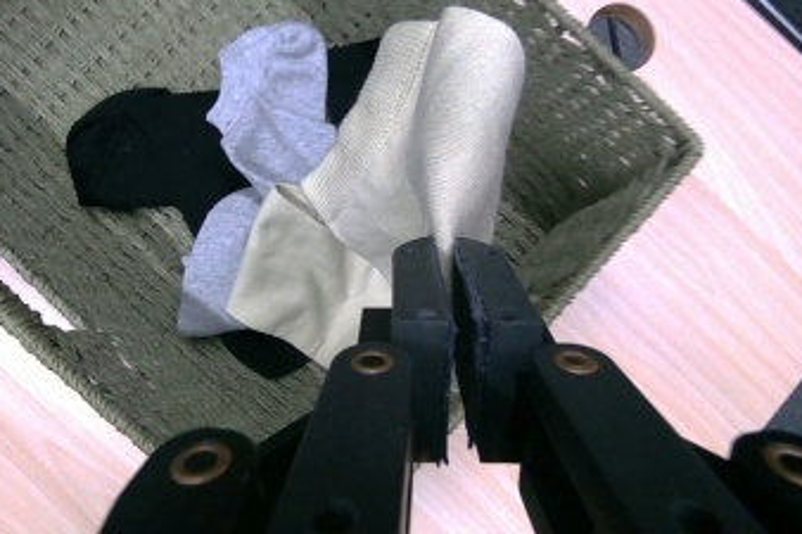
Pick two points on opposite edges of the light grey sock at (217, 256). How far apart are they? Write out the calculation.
Actual size ≈ 8.1 cm
Edge pixels: (207, 336), (226, 197)
Size in pixels = sqrt((226 - 207)^2 + (336 - 197)^2) = 140 px
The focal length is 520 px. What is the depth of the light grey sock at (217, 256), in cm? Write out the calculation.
Distance from the camera = focal length * actual size / size in pixels = 520 * 8.1 / 140 = 30.1 cm
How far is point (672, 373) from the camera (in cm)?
34.1
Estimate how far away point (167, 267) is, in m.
0.32
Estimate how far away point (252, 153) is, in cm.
29.1
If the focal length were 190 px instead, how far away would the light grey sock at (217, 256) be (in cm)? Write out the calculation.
Distance from the camera = focal length * actual size / size in pixels = 190 * 8.1 / 140 = 11.0 cm
